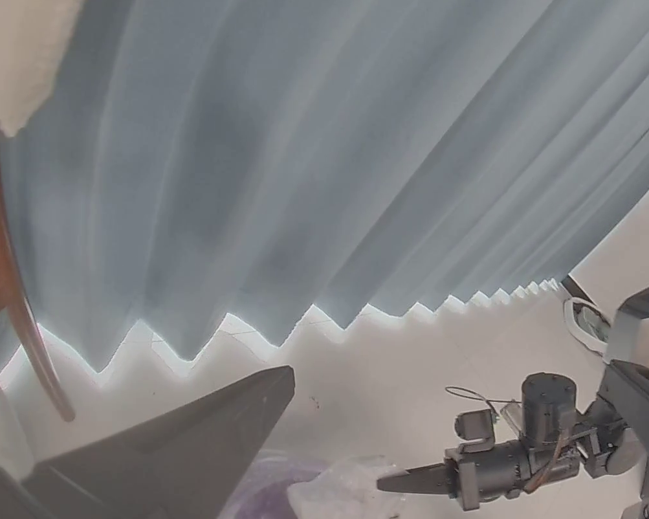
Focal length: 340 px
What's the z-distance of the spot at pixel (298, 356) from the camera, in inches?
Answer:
35.1 inches
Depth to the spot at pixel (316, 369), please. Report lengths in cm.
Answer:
88.1 centimetres
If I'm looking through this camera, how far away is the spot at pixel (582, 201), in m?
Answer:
1.023 metres
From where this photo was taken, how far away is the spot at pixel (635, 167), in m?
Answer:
0.977 metres
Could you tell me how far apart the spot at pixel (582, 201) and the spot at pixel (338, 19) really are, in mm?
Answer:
1223 millimetres
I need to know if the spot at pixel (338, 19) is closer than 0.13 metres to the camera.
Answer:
no
